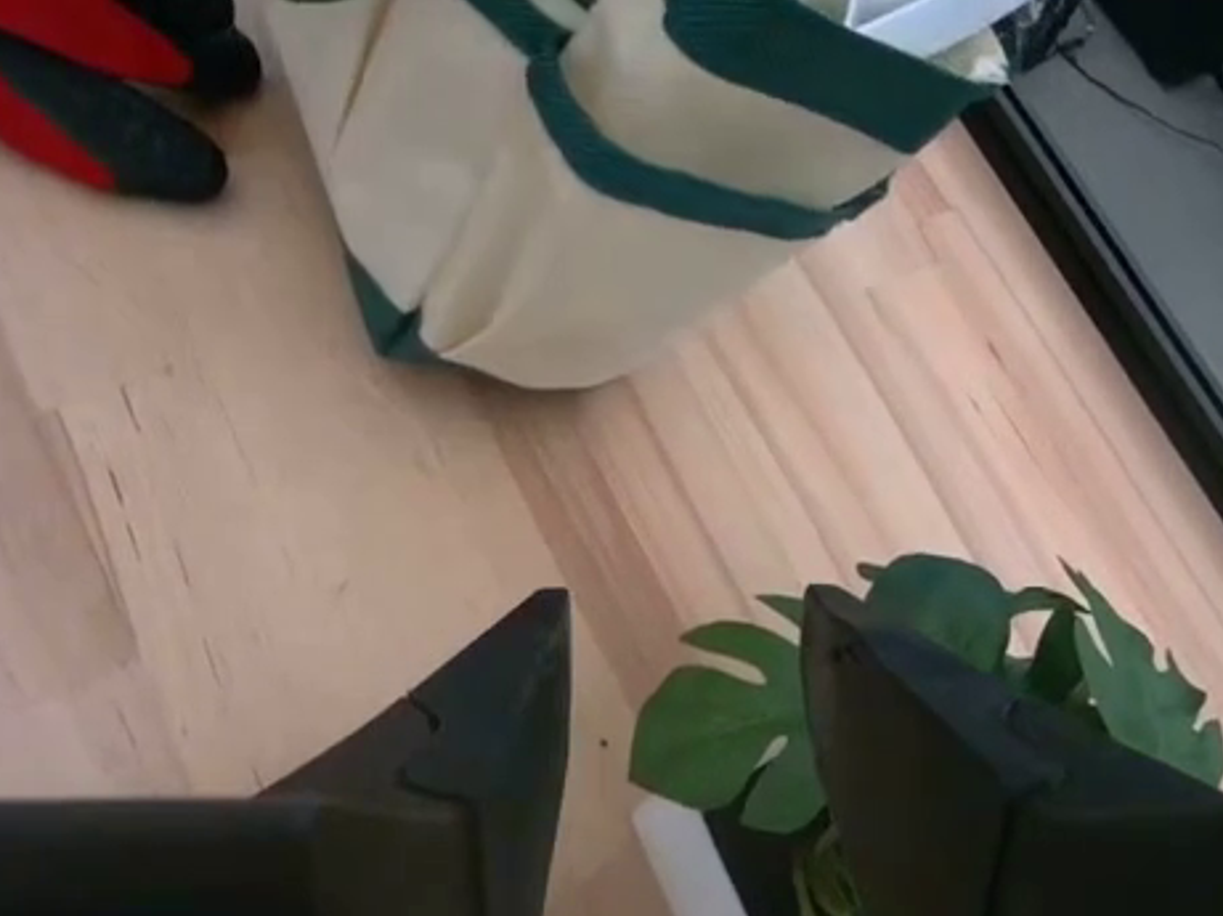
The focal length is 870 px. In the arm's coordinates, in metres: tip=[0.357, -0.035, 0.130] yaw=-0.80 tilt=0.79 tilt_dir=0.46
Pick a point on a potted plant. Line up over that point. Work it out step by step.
Potted plant: pixel (720, 752)
Spot straight below the gripper: (497, 727)
Error right in the image: about 0.022 m
Error up in the image: about -0.013 m
Image right, in the arm's axes = (cos(yaw), sin(yaw)) = (cos(-0.80), sin(-0.80)) = (0.697, -0.717)
Image up, in the arm's axes = (-sin(yaw), cos(yaw)) = (0.717, 0.697)
Move = error right * image right + error up * image up = 0.022 * (0.697, -0.717) + (-0.013) * (0.717, 0.697) = (0.006, -0.025) m
Target = tip + move = (0.357, -0.035) + (0.006, -0.025) = (0.363, -0.060) m
Length of the move = sqrt(0.006^2 + (-0.025)^2) = 0.026 m
Lined up before moving (within 0.02 m)? 0.026 >= 0.02, so no
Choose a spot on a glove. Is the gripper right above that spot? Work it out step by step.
Glove: pixel (38, 57)
Spot straight below the gripper: (497, 727)
Error right in the image: about -0.139 m
Error up in the image: about 0.166 m
Image right, in the arm's axes = (cos(yaw), sin(yaw)) = (cos(-0.80), sin(-0.80)) = (0.697, -0.717)
Image up, in the arm's axes = (-sin(yaw), cos(yaw)) = (0.717, 0.697)
Move = error right * image right + error up * image up = -0.139 * (0.697, -0.717) + 0.166 * (0.717, 0.697) = (0.022, 0.215) m
Target = tip + move = (0.357, -0.035) + (0.022, 0.215) = (0.379, 0.180) m
Length of the move = sqrt(0.022^2 + 0.215^2) = 0.216 m
Lined up (within 0.02 m)? 0.216 >= 0.02, so no
